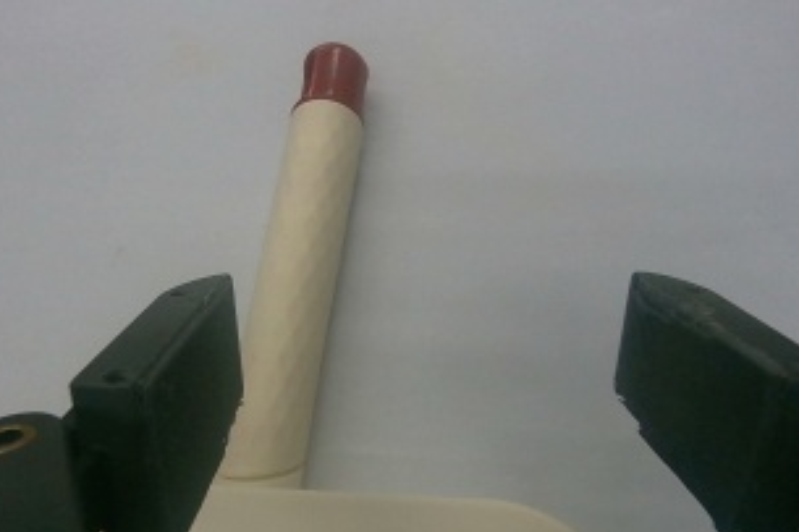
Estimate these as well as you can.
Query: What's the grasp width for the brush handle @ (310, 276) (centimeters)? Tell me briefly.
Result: In reality, the brush handle @ (310, 276) is 2 centimeters wide.
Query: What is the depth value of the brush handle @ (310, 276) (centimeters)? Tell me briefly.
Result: Relative to the camera, the brush handle @ (310, 276) sits at a depth of 16 centimeters.
